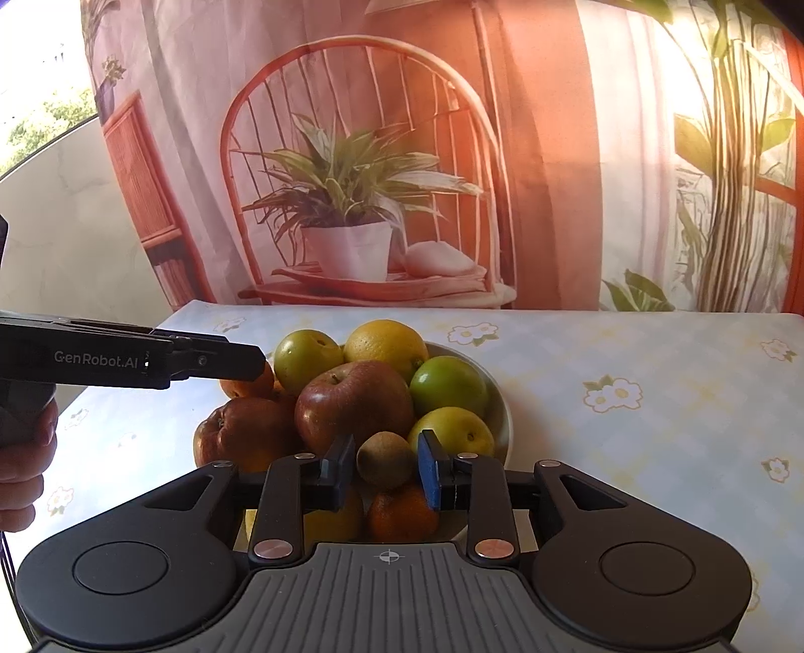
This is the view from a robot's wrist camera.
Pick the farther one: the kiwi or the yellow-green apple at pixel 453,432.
the yellow-green apple
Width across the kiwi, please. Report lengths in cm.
around 2.3 centimetres
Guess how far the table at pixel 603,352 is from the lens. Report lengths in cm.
around 26.1 centimetres
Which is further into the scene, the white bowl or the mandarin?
the white bowl
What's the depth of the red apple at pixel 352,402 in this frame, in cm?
around 18.5 centimetres
